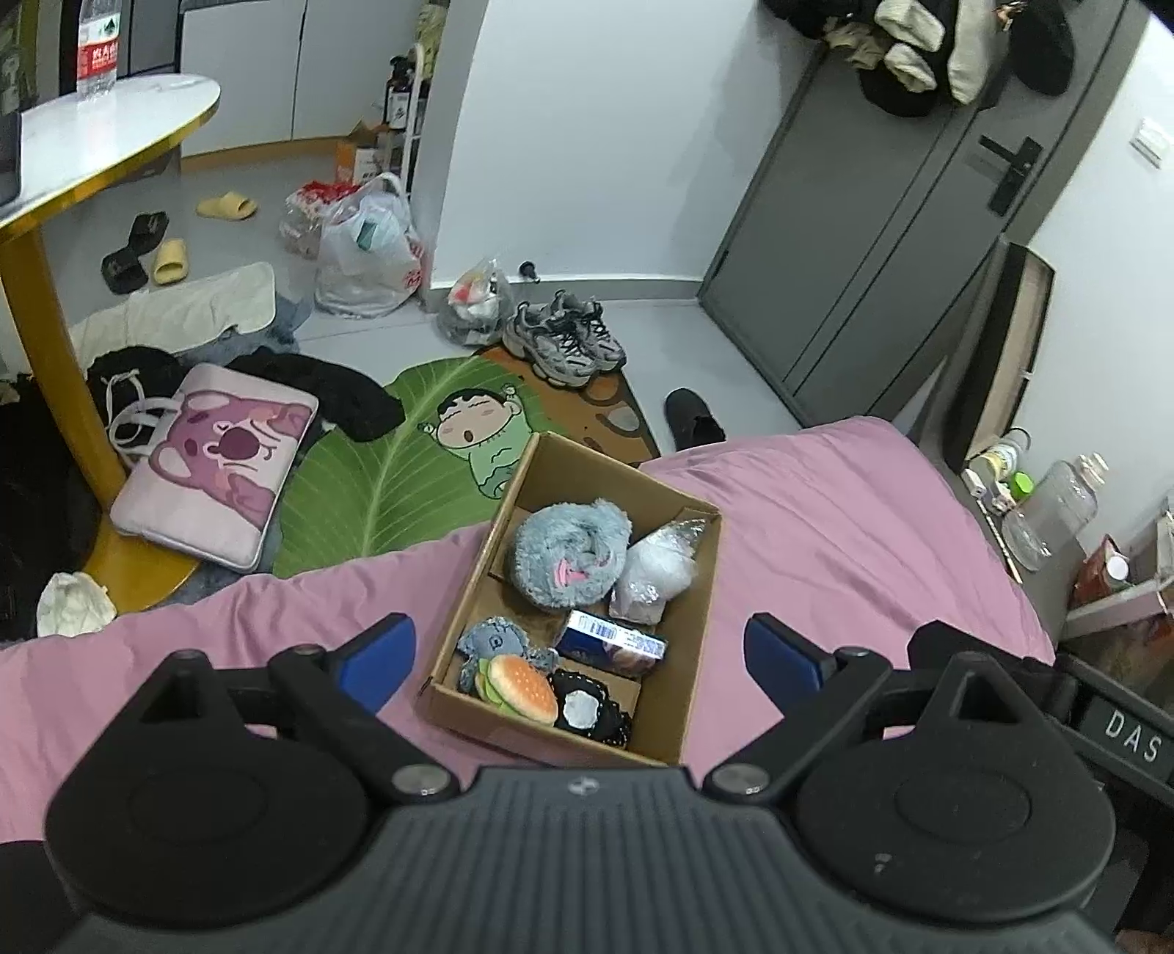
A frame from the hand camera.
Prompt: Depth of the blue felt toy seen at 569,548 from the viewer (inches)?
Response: 14.7 inches

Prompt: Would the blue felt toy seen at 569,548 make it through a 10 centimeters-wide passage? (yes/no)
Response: yes

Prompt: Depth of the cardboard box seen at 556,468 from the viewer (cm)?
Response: 39.2 centimeters

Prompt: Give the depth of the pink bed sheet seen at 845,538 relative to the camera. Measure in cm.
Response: 52.7 centimeters

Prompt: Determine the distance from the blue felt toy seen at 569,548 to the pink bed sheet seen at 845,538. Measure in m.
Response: 0.326 meters

